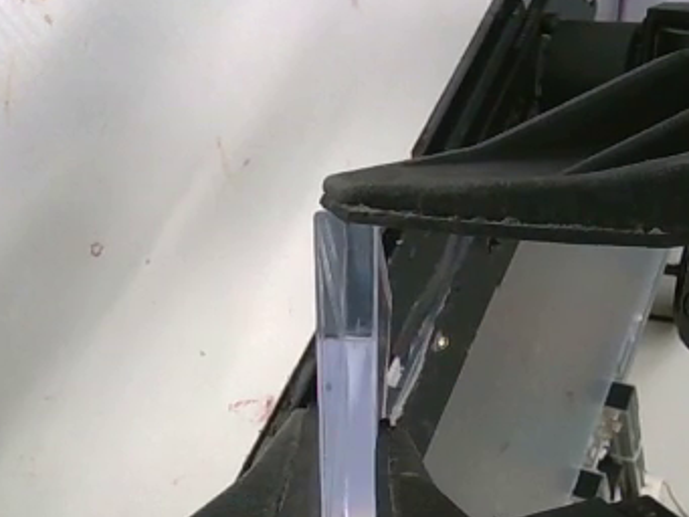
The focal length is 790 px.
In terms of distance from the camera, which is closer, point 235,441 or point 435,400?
point 235,441

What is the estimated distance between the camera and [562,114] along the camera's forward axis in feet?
0.468

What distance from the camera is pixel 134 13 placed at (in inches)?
9.33

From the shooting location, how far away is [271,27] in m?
0.289

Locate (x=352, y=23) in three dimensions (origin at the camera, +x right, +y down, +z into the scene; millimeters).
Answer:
(4, -94, 329)

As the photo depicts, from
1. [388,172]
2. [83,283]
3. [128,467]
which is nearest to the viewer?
[388,172]

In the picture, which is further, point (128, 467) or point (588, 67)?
point (588, 67)

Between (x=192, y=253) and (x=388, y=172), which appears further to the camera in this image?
(x=192, y=253)

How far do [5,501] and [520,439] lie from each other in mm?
457

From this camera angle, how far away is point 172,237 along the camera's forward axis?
10.34 inches

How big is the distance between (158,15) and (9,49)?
2.03 inches

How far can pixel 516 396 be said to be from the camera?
583 mm

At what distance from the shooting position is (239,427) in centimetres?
30.7

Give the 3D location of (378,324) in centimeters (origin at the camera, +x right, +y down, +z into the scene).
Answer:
(0.6, 1.1, 12.9)

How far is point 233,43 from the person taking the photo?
273mm

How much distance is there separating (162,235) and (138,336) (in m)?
0.033

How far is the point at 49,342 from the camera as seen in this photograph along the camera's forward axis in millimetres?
227

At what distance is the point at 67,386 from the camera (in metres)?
0.235

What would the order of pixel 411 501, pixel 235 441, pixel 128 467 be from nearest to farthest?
pixel 411 501 < pixel 128 467 < pixel 235 441

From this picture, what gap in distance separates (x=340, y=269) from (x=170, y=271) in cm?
14.8

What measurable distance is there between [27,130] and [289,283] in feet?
0.429

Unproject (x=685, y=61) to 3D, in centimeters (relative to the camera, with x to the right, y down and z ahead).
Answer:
(6.4, -3.7, 14.7)

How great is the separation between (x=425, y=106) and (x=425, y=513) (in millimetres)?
317
